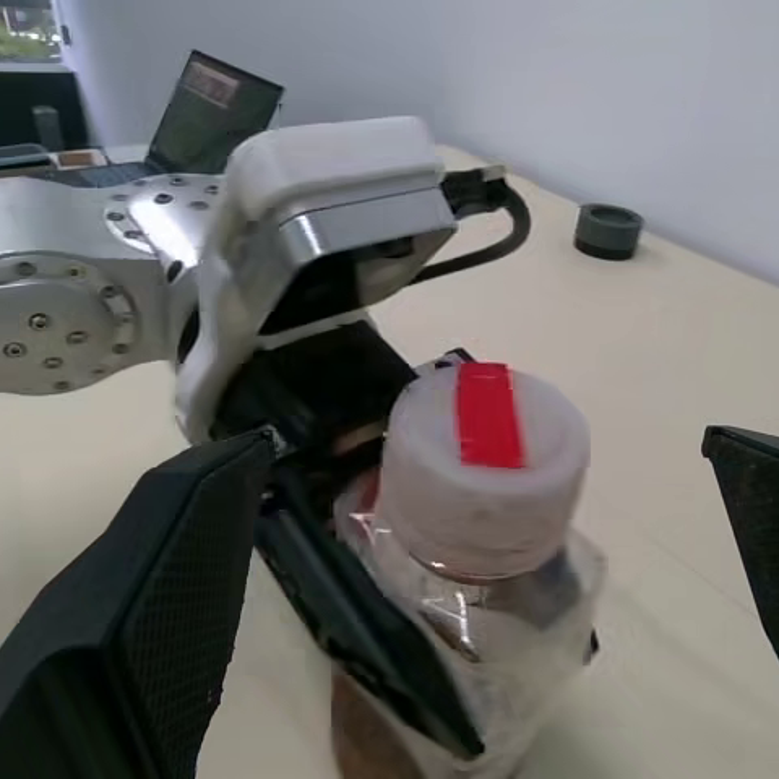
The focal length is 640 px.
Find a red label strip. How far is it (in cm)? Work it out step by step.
Position in the image: (487, 414)
Endpoints: (458, 418), (516, 414)
Span in pixels = √((516 − 458)² + (418 − 414)²) = 58 px
Actual span ≈ 1.1 cm
Distance from the camera = focal length × actual span ÷ span in pixels = 640 × 1.1 ÷ 58 = 12.1 cm
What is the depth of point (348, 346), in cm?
17.9
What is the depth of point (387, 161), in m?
0.13
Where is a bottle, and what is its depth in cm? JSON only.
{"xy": [461, 531], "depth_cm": 11.8}
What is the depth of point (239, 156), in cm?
12.6
